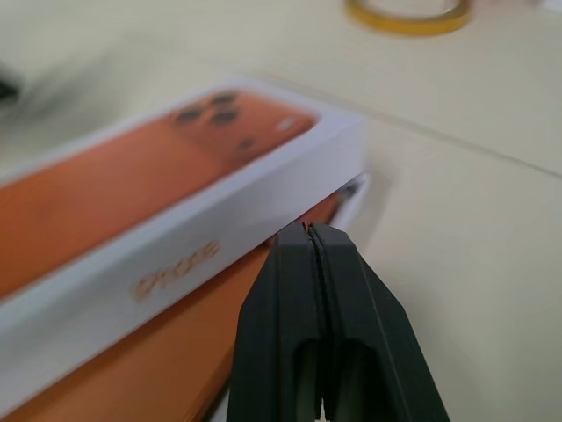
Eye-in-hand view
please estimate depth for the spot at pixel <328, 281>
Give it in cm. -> ~6.8 centimeters.
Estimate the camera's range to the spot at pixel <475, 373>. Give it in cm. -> ~11.6 centimeters.
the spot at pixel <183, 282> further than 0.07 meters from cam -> Yes.
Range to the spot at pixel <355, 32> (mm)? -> ~281 millimeters.
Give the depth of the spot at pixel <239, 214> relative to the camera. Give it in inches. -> ~4.8 inches.
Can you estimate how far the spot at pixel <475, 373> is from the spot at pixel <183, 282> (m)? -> ~0.105 meters.
